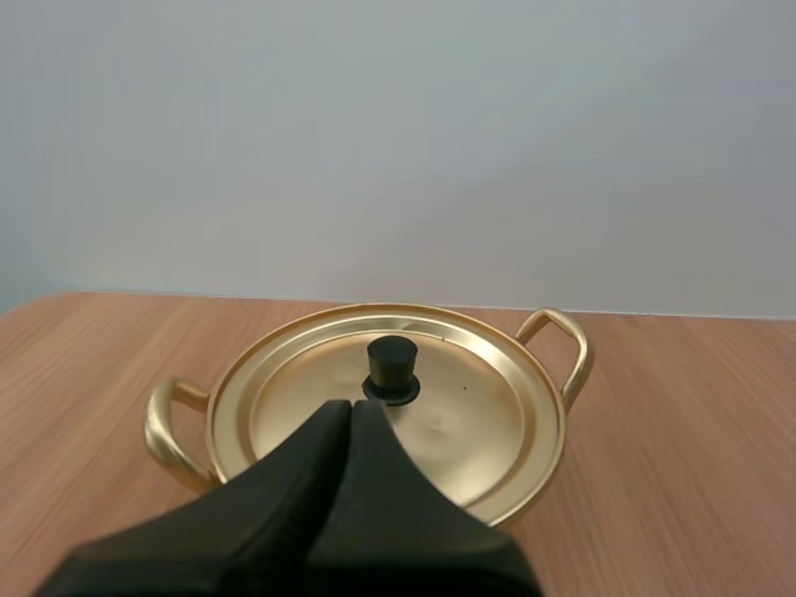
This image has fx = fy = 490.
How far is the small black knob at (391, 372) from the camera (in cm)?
22.4
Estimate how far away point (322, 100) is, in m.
0.36
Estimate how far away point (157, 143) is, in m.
0.38
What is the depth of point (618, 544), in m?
0.25
